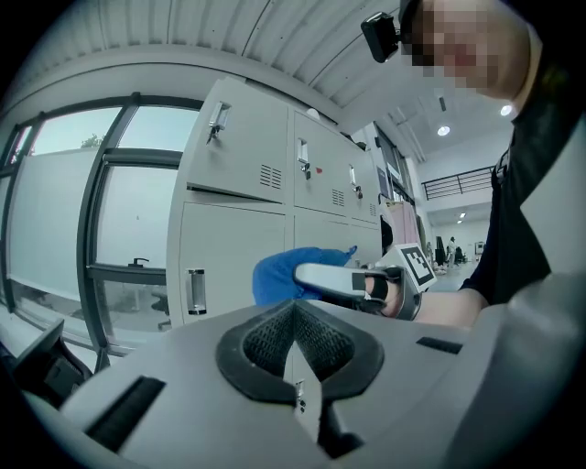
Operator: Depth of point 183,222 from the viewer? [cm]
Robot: 25.9
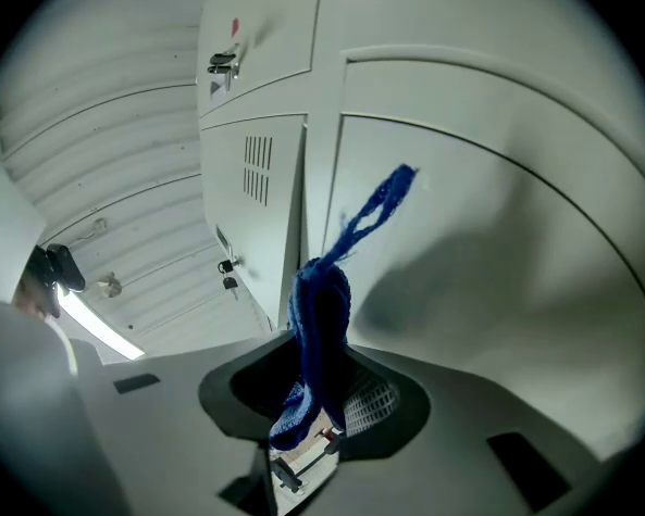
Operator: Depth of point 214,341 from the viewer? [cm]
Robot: 217.9
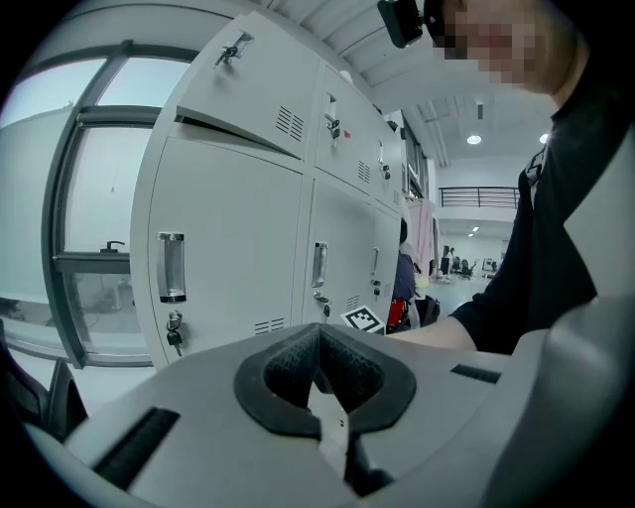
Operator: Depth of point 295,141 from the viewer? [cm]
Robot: 27.6
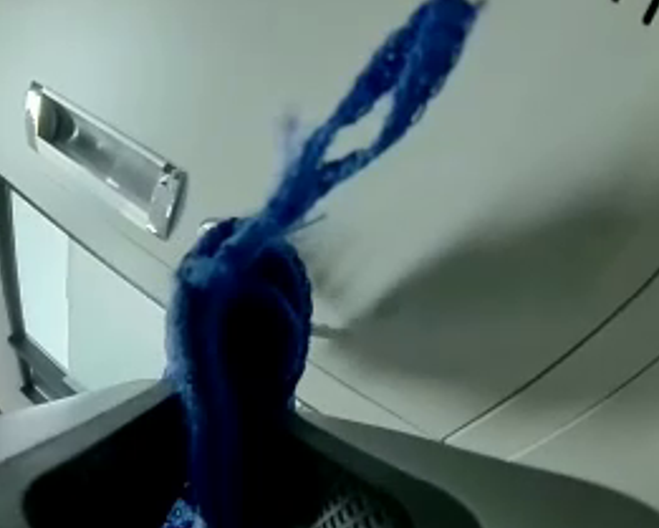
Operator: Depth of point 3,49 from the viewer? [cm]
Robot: 13.7
